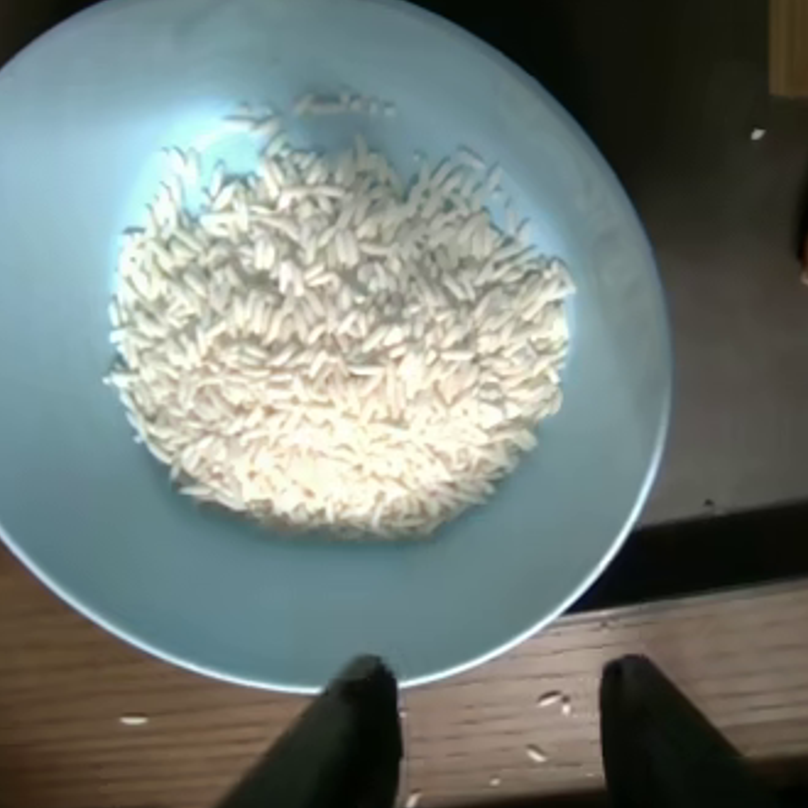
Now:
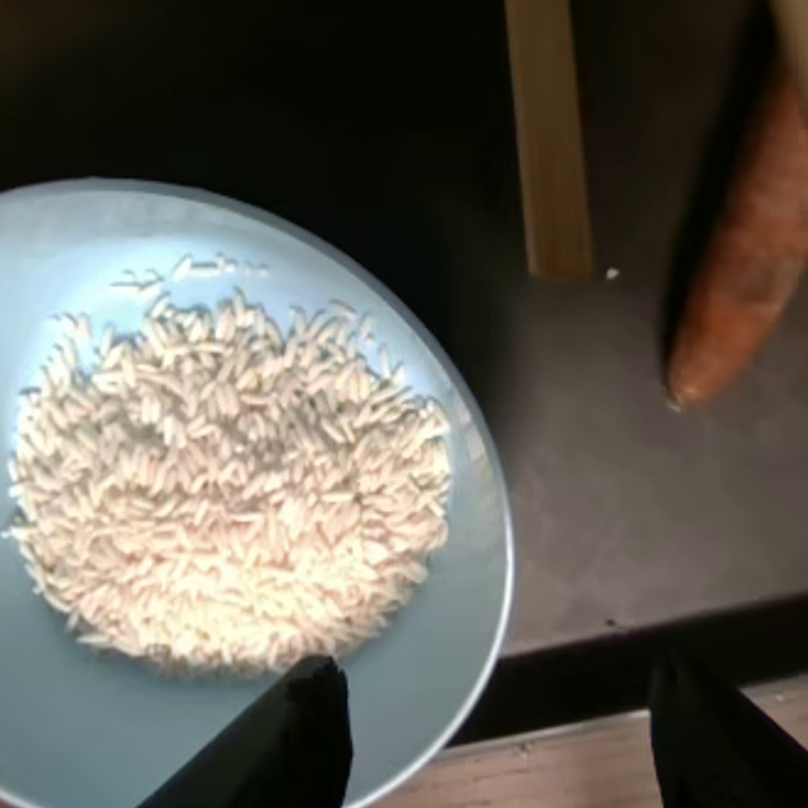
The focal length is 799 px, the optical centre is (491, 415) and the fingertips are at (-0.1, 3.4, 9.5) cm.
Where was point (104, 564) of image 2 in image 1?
[209, 415]
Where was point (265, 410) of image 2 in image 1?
[385, 261]
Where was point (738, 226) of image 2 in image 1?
out of view
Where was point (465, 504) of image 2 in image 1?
[588, 370]
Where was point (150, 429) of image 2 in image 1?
[264, 275]
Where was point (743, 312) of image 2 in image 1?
out of view
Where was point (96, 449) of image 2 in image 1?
[205, 294]
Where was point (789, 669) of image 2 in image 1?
out of view
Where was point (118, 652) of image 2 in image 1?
[220, 506]
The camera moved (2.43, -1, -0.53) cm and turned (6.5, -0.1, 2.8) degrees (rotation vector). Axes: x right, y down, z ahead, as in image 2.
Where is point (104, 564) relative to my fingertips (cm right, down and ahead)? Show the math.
Same point in image 1: (209, 415)
Lens distortion: small
Corrected for the turn = (209, 415) rotated by (-6.5, 0.1, -2.8) degrees = (211, 520)
Shift in x = 211 − 104 = 107 px
Pixels from centre = 211 − 491 = -280 px
Depth = (focal length × move right − pixels from centre × move ahead) ÷ shift = (799 × 2.43 − (-280) × (-0.53)) ÷ 107 = (1941.57 − 148.4) ÷ 107 = 1793.17 ÷ 107 = 16.8 cm
Right of the camera = (x − centre x) × depth ÷ focal length = (104 − 491) × 16.8 ÷ 799 = -8.1 cm
Down from the camera = (y − centre y) × depth ÷ focal length = (564 − 415) × 16.8 ÷ 799 = 3.1 cm
Offset = (right, down, depth) − fingertips = (-8.1, 3.1, 16.8) − (-0.1, 3.4, 9.5) = (-8.0, -0.3, 7.3) cm
Between the fingers? no
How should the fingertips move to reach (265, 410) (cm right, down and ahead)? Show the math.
Same point in image 1: (385, 261)
Lens distortion: small
Corrected for the turn = (385, 261) rotated by (-6.5, 0.1, -2.8) degrees = (383, 359)
Shift in x = 383 − 265 = 118 px
Pixels from centre = 383 − 491 = -108 px
Depth = (focal length × move right − pixels from centre × move ahead) ÷ shift = (799 × 2.43 − (-108) × (-0.53)) ÷ 118 = (1941.57 − 57.24) ÷ 118 = 1884.33 ÷ 118 = 16.0 cm
Right of the camera = (x − centre x) × depth ÷ focal length = (265 − 491) × 16.0 ÷ 799 = -4.5 cm
Down from the camera = (y − centre y) × depth ÷ focal length = (410 − 415) × 16.0 ÷ 799 = -0.1 cm
Offset = (right, down, depth) − fingertips = (-4.5, -0.1, 16.0) − (-0.1, 3.4, 9.5) = (-4.4, -3.5, 6.5) cm
Between the fingers? no
